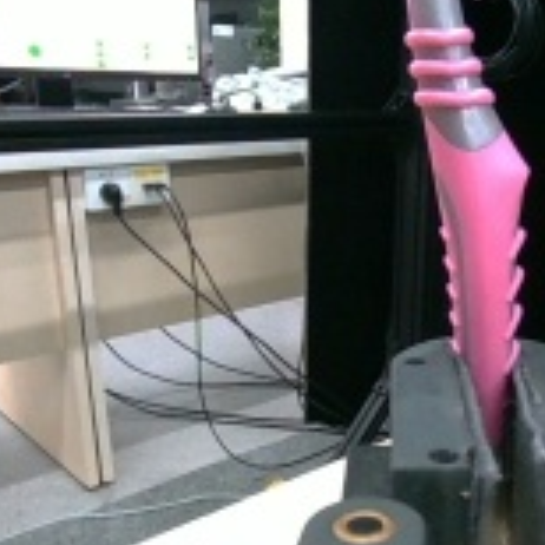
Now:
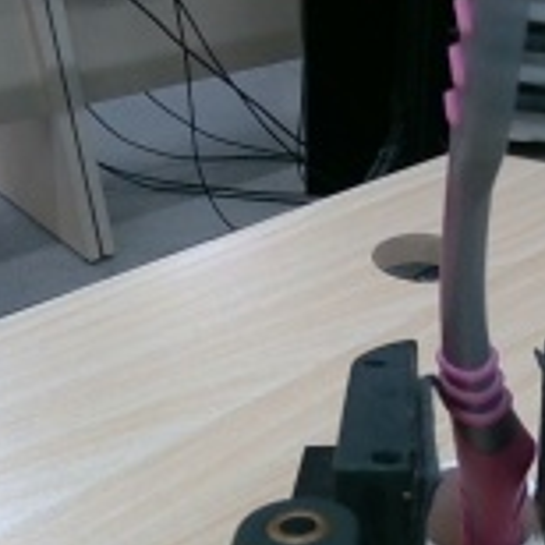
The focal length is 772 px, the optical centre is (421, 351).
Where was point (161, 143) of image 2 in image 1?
[166, 370]
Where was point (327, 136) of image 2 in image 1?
[326, 366]
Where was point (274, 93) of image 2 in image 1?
[277, 327]
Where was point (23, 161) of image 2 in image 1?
[34, 390]
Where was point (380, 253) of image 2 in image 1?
hidden
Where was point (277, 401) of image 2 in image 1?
out of view
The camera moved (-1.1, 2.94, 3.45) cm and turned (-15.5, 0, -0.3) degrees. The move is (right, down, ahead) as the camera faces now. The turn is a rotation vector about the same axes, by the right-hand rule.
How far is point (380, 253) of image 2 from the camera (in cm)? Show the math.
Match in image 1: hidden, so can't triangulate
Estimated depth ≈ 38.7 cm
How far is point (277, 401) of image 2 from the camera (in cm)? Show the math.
Match in image 1: out of view, so can't triangulate
Estimated depth ≈ 28.8 cm
